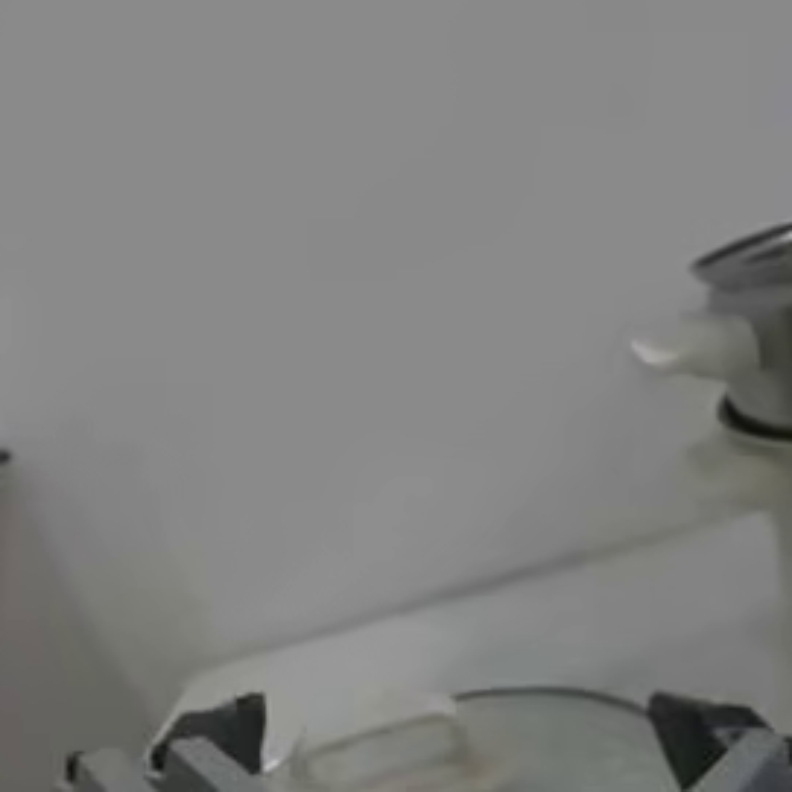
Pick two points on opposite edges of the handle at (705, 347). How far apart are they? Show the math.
Real size ≈ 5.4 cm
Edges: (632, 347), (758, 347)
Size in pixels = 758 - 632 = 126 px
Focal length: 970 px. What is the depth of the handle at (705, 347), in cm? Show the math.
Depth = focal length × real size / size in pixels = 970 × 5.4 / 126 = 41.6 cm
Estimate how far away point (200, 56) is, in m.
0.697
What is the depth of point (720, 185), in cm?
69.9
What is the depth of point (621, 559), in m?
0.737
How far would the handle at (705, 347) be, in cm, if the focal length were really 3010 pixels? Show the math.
Depth = focal length × real size / size in pixels = 3010 × 5.4 / 126 = 129.0 cm
